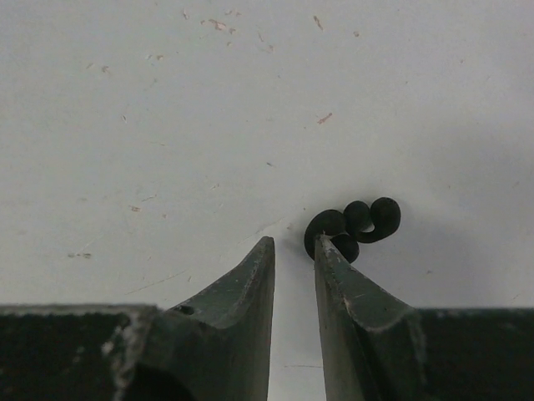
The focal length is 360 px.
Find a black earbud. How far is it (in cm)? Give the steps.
Location: (345, 225)
Opposite edges: (305, 247), (400, 216)
Apparent size = sqrt((400 - 305)^2 + (247 - 216)^2) = 100 px
Actual size ≈ 4.6 cm
Distance from the camera = focal length * actual size / apparent size = 360 * 4.6 / 100 = 16.6 cm
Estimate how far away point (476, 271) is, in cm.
21.2
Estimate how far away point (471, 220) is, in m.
0.200
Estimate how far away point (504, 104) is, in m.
0.185
